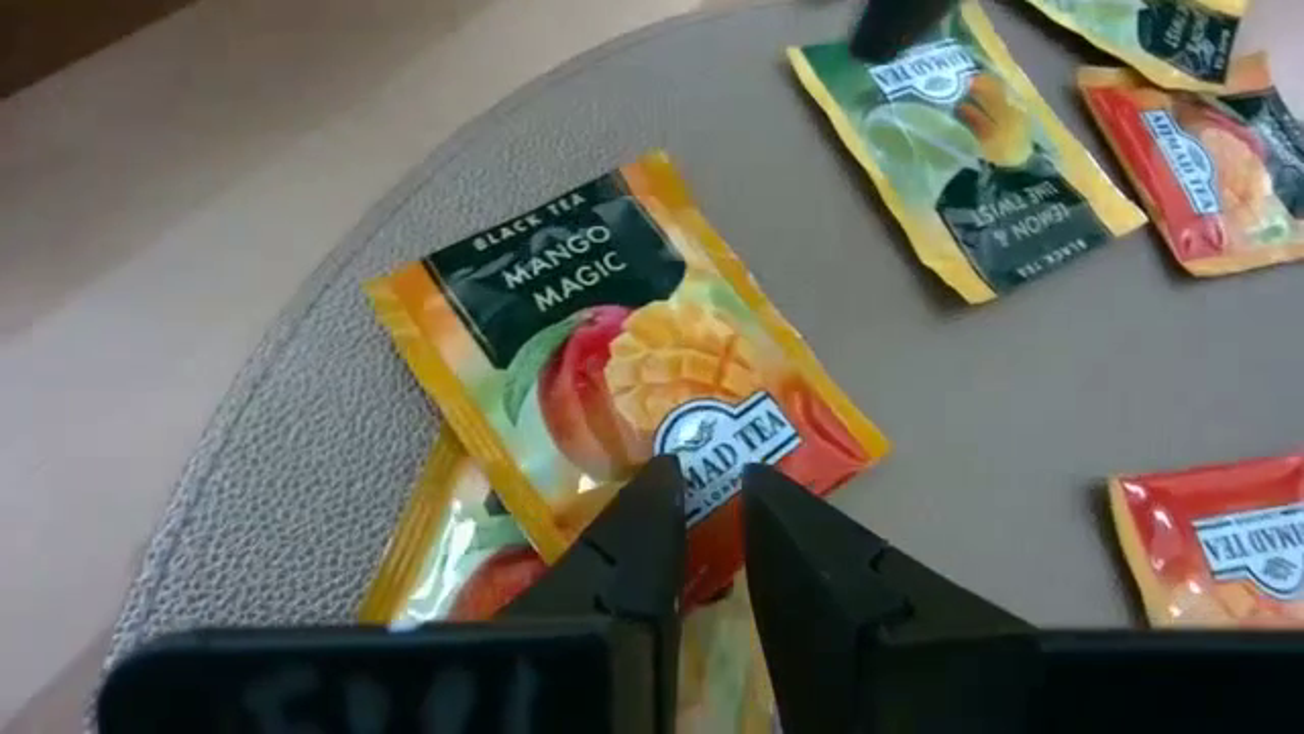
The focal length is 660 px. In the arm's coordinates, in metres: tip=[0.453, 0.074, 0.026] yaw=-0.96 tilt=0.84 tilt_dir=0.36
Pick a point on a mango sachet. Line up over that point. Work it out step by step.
Mango sachet: at (1211, 149)
Where the gripper would land: (714, 491)
Gap right in the picture ≈ 0.142 m
Gap up in the picture ≈ 0.101 m
Picture right, in the arm's axes = (cos(yaw), sin(yaw)) = (cos(-0.96), sin(-0.96)) = (0.574, -0.819)
Picture up, in the arm's axes = (-sin(yaw), cos(yaw)) = (0.819, 0.574)
Move = gap right × picture right + gap up × picture up = 0.142 × (0.574, -0.819) + 0.101 × (0.819, 0.574) = (0.164, -0.058) m
Target = tip + move = (0.453, 0.074) + (0.164, -0.058) = (0.617, 0.016) m
Distance to move = √(0.164² + (-0.058)²) = 0.174 m
Lined up to begin with (within 0.02 m)? 0.174 ≥ 0.02, so no
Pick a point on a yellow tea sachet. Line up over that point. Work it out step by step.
Yellow tea sachet: at (600, 345)
Where the gripper would land: (714, 491)
Gap right in the picture ≈ -0.020 m
Gap up in the picture ≈ 0.025 m
Picture right, in the arm's axes = (cos(yaw), sin(yaw)) = (cos(-0.96), sin(-0.96)) = (0.574, -0.819)
Picture up, in the arm's axes = (-sin(yaw), cos(yaw)) = (0.819, 0.574)
Move = gap right × picture right + gap up × picture up = -0.020 × (0.574, -0.819) + 0.025 × (0.819, 0.574) = (0.009, 0.031) m
Target = tip + move = (0.453, 0.074) + (0.009, 0.031) = (0.462, 0.105) m
Distance to move = √(0.009² + 0.031²) = 0.032 m
Lined up to begin with (within 0.02 m)? 0.032 ≥ 0.02, so no
